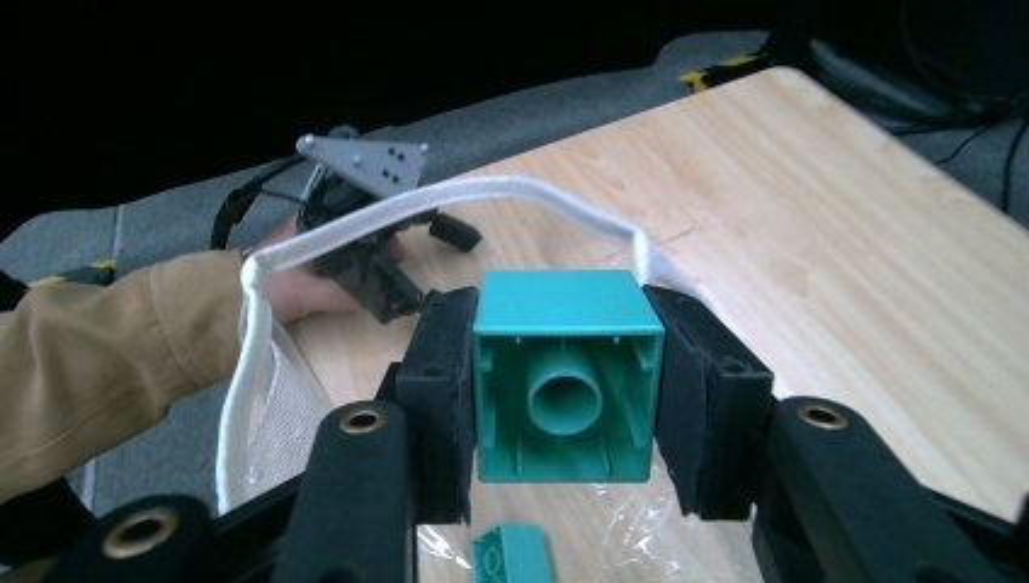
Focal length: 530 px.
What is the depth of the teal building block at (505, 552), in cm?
31.0
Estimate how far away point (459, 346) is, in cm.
7.9
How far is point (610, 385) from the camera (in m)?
0.09
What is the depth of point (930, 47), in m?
1.30
